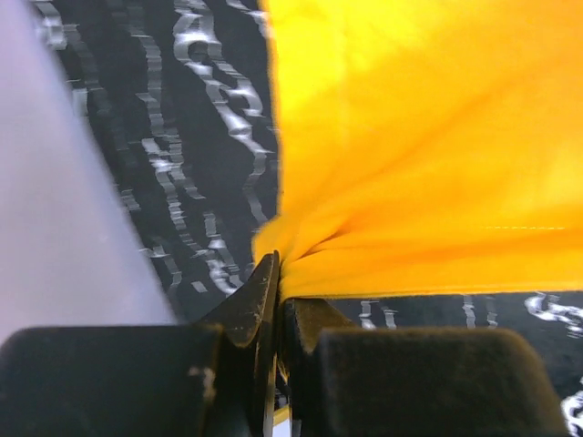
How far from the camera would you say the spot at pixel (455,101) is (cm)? 17.5
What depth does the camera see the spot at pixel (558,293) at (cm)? 20.1
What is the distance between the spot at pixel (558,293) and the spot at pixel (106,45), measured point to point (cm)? 33.4
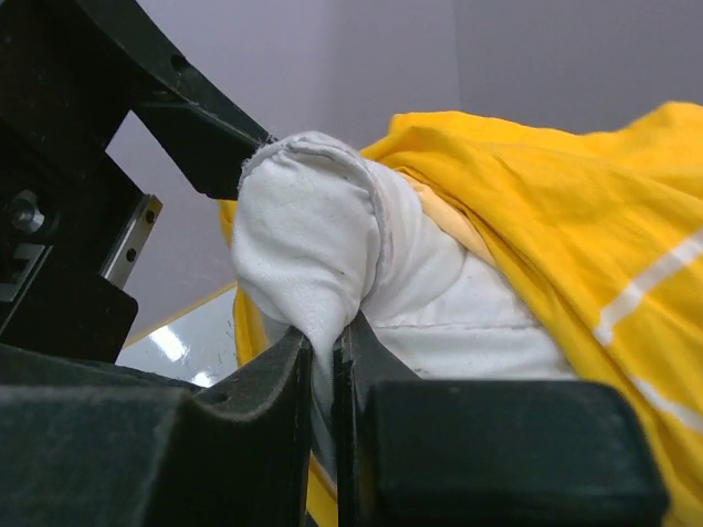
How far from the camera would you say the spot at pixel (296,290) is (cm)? 11.8
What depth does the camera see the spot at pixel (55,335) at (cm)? 14.8
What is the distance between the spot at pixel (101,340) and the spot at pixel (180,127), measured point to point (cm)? 8.8
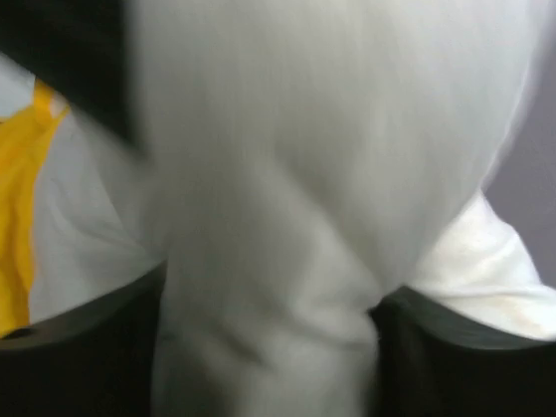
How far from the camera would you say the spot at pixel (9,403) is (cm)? 5.4
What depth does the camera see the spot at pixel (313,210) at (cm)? 7.4
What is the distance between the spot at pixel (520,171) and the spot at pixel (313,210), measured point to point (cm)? 57.1
